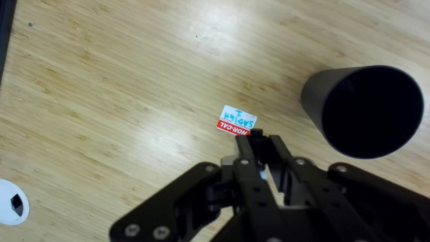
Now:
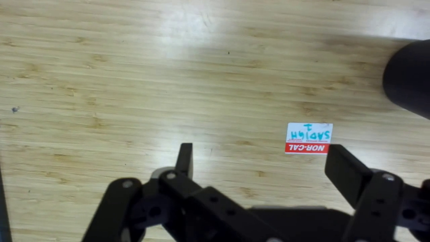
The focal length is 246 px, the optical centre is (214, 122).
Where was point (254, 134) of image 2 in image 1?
[198, 104]
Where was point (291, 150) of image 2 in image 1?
[221, 126]
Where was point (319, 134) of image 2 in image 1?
[245, 122]
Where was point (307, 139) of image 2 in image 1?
[235, 122]
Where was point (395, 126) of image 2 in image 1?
[303, 135]
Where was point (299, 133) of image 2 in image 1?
[231, 115]
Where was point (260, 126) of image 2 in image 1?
[204, 100]
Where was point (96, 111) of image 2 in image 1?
[89, 46]
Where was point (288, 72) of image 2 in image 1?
[235, 66]
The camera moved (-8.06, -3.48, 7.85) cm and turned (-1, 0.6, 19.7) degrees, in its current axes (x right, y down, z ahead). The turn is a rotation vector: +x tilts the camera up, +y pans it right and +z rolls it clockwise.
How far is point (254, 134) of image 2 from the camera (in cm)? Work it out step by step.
Match in image 1: (198, 104)
Lens distortion: small
Corrected for the turn = (198, 104) rotated by (1, -0.6, -19.7) degrees = (190, 107)
Parallax in x = 190 − 254 = -64 px
Pixels from centre = 190 − 214 = -24 px
Depth = (focal length × move right − pixels from centre × move ahead) ÷ parallax = (246 × (-8.06) − (-24) × 7.85) ÷ (-64) = (-1982.76 − (-188.4)) ÷ (-64) = -1794.36 ÷ (-64) = 28.0 cm
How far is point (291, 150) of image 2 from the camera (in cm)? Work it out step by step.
Match in image 1: (221, 126)
Lens distortion: small
Corrected for the turn = (221, 126) rotated by (1, -0.6, -19.7) degrees = (219, 120)
Parallax in x = 219 − 291 = -72 px
Pixels from centre = 219 − 214 = 5 px
Depth = (focal length × move right − pixels from centre × move ahead) ÷ parallax = (246 × (-8.06) − 5 × 7.85) ÷ (-72) = (-1982.76 − 39.25) ÷ (-72) = -2022.01 ÷ (-72) = 28.1 cm
